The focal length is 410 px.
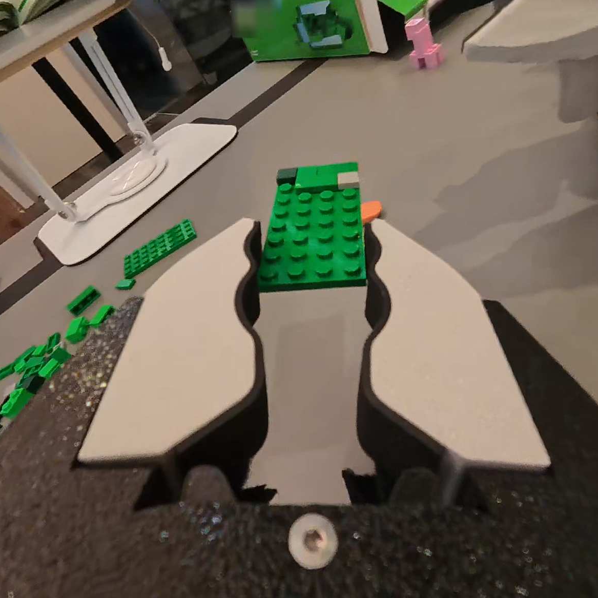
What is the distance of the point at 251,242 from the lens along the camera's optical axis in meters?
0.117

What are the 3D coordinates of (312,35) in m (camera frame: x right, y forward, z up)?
(0.016, 0.471, 0.326)

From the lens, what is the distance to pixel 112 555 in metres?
0.052

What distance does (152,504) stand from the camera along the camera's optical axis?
0.218 feet

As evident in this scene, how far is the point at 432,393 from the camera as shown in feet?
0.242

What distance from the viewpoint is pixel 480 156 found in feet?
0.804

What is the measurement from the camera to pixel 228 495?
6.1 cm

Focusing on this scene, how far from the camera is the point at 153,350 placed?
83 mm

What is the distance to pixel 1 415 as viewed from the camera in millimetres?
273

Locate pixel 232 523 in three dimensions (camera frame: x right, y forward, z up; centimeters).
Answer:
(-0.8, 5.5, -2.7)

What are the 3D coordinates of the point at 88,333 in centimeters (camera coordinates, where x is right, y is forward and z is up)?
(-14.8, 29.9, -2.1)

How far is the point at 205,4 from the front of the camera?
330.5 centimetres
